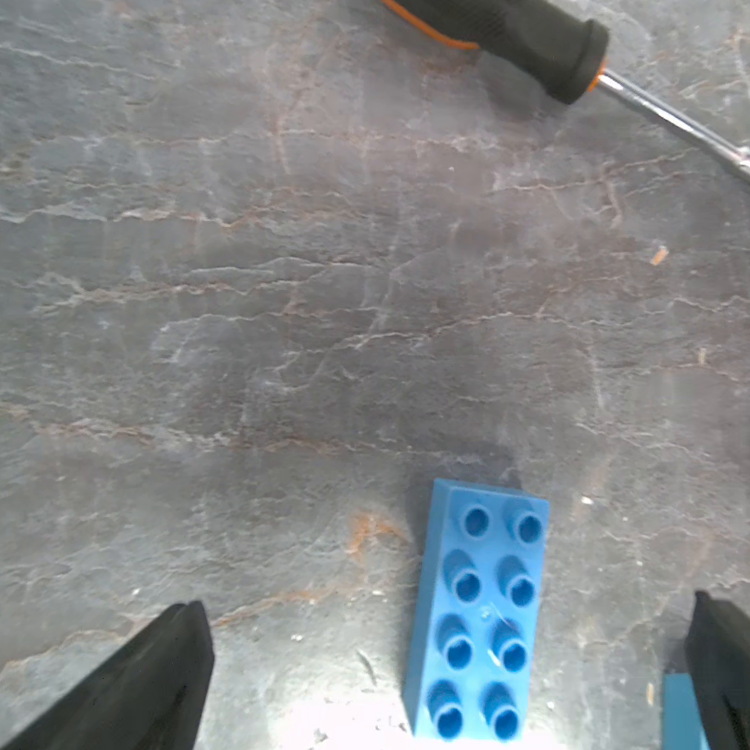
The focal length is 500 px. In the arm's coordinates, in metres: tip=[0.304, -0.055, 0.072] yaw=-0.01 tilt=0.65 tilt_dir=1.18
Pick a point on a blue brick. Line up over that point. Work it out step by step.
Blue brick: at (480, 581)
Going straight down, the gripper lands at: (387, 561)
Gap right in the image ≈ 0.021 m
Gap up in the image ≈ -0.001 m
Image right, in the arm's axes = (cos(yaw), sin(yaw)) = (cos(-0.01), sin(-0.01)) = (1.000, -0.010)
Image up, in the arm's axes = (-sin(yaw), cos(yaw)) = (0.010, 1.000)
Move = gap right × image right + gap up × image up = 0.021 × (1.000, -0.010) + (-0.001) × (0.010, 1.000) = (0.021, -0.001) m
New position = tip + move = (0.304, -0.055) + (0.021, -0.001) = (0.325, -0.056) m
Distance to move = √(0.021² + (-0.001)²) = 0.021 m
Lined up before the move (within 0.02 m)? 0.021 ≥ 0.02, so no
